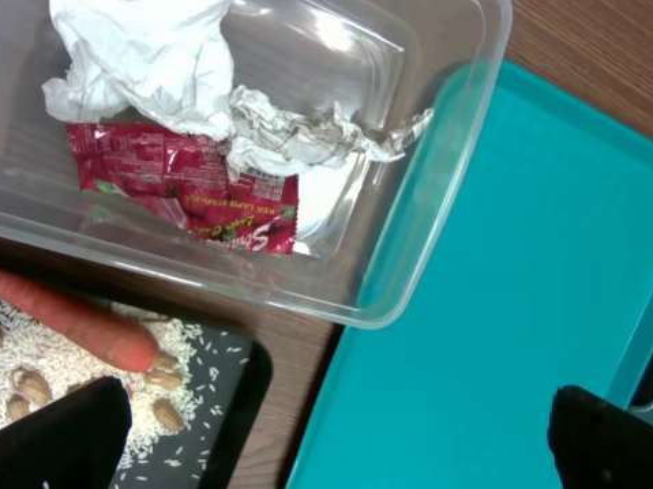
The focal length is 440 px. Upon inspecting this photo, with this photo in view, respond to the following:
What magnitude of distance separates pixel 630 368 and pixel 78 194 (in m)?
0.486

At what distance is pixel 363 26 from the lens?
29.4 centimetres

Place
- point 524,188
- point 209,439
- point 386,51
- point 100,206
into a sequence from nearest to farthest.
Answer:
point 100,206 < point 386,51 < point 209,439 < point 524,188

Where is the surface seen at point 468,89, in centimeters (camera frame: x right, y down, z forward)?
(7.3, -8.0, 22.7)

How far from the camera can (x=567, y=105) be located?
335mm

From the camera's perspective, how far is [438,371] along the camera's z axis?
1.205 ft

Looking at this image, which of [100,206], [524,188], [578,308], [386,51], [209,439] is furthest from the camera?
[578,308]

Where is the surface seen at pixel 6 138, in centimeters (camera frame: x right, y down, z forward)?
(-18.7, -6.2, 26.2)

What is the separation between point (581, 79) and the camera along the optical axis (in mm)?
348

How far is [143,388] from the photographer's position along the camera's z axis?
0.307 m

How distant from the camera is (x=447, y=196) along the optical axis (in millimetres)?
225

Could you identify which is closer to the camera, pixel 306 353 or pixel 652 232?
pixel 306 353

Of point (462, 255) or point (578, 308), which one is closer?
point (462, 255)

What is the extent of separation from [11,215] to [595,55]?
1.415 feet

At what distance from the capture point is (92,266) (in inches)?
11.38

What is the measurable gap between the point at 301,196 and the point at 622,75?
0.288 metres

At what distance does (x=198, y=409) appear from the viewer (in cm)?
32.3

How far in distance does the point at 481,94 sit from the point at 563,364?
295 millimetres

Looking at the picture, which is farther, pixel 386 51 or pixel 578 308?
pixel 578 308

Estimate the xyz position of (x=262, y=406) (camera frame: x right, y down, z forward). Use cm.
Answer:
(-4.9, 12.4, 34.0)

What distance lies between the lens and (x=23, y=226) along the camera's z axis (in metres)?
0.189

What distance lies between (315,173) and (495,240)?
0.160 meters

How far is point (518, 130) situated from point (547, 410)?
26.0cm
